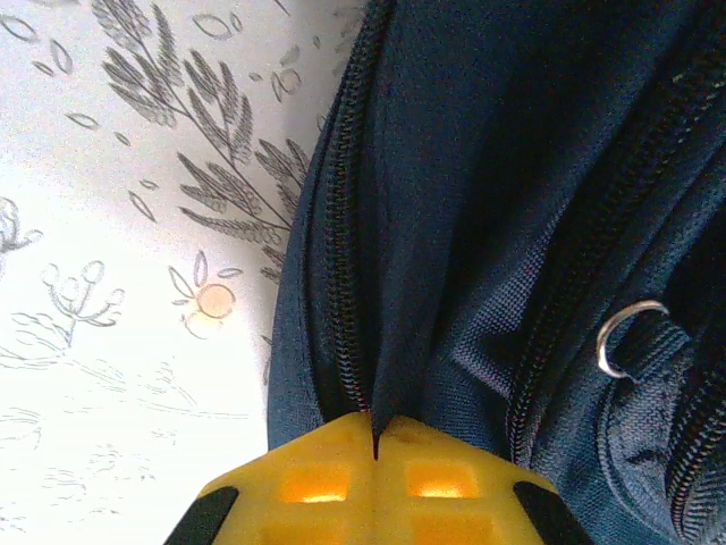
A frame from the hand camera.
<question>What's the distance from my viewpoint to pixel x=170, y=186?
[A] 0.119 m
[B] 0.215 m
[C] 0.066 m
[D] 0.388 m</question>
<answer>A</answer>
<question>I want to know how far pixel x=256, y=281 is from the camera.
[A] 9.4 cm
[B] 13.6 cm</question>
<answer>B</answer>
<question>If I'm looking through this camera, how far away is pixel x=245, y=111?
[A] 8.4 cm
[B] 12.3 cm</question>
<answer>B</answer>
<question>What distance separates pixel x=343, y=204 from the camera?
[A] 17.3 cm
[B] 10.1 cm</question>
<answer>B</answer>
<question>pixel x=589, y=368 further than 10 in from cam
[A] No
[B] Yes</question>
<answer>A</answer>
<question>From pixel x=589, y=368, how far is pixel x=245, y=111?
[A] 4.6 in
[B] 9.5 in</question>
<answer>A</answer>
